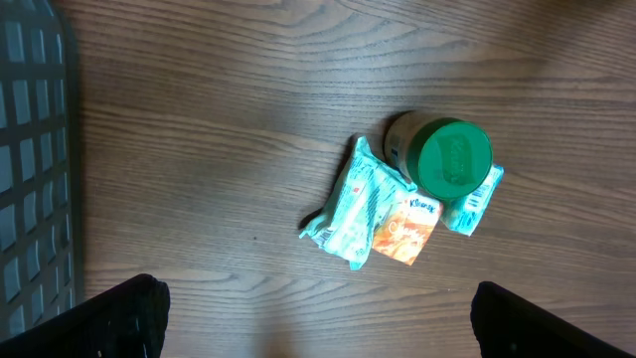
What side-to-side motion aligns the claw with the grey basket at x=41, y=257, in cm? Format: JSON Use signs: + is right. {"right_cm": -19.9}
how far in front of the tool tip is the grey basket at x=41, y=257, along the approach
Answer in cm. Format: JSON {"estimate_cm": 11.1}
